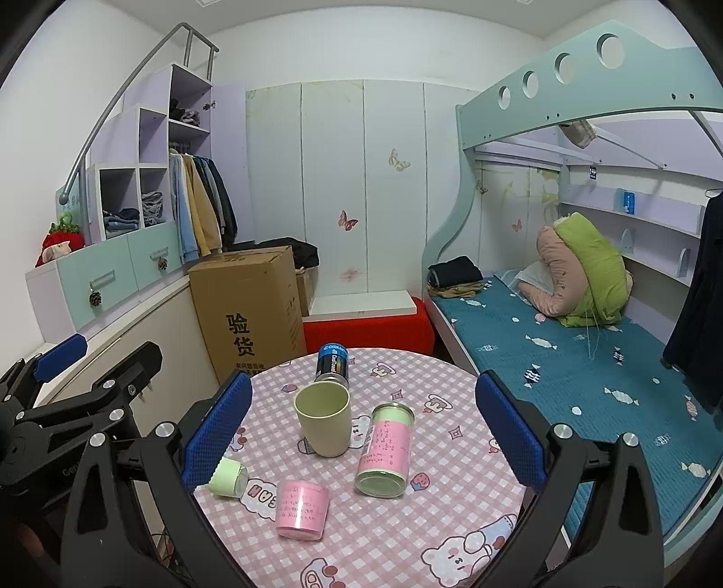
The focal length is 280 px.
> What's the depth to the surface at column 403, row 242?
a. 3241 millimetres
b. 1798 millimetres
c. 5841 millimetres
b
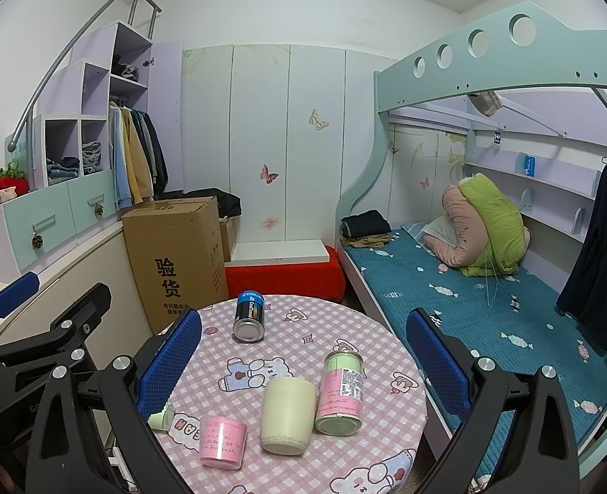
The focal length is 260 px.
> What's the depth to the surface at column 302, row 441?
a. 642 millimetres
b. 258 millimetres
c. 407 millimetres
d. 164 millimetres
b
